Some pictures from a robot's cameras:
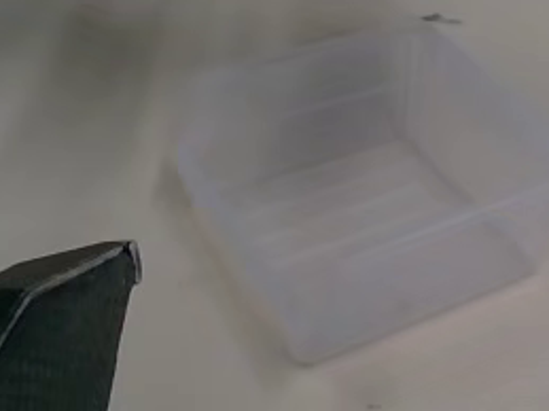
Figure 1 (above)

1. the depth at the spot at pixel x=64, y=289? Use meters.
Approx. 0.082 meters.
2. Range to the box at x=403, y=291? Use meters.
Approx. 0.246 meters.
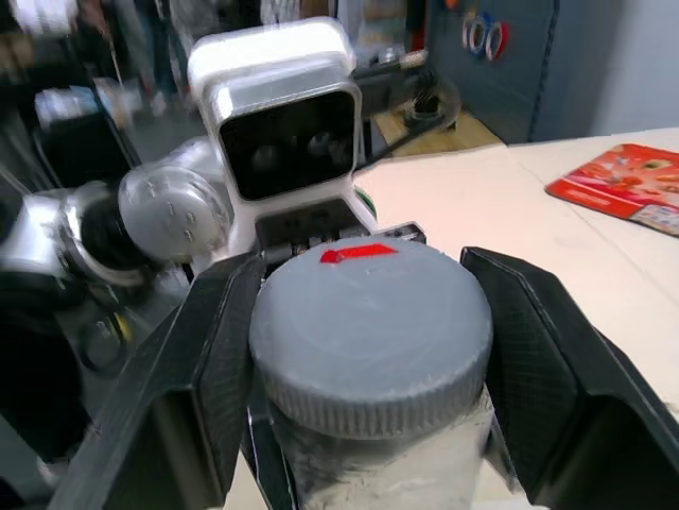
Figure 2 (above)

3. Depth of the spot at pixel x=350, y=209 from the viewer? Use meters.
Approx. 0.156 meters.
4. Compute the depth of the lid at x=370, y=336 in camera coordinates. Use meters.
Approx. 0.075 meters.
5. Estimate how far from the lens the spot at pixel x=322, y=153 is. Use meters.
Approx. 0.139 meters.
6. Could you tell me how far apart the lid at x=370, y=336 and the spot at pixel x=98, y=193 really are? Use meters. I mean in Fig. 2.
Approx. 0.254 meters.
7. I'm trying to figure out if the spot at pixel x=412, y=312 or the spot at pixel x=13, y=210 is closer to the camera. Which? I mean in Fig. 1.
The spot at pixel x=412, y=312.
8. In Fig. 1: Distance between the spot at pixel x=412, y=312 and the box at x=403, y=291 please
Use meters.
Approx. 0.014 meters.
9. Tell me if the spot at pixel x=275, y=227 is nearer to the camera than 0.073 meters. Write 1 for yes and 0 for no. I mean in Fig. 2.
0
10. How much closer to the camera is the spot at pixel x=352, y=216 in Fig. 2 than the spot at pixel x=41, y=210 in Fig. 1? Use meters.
0.151 meters.
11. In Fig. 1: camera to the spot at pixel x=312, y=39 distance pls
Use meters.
Approx. 0.391 meters.
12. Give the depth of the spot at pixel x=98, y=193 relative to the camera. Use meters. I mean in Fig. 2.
Approx. 0.266 meters.
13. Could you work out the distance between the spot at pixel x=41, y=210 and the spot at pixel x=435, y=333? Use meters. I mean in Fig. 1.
Approx. 0.143 meters.
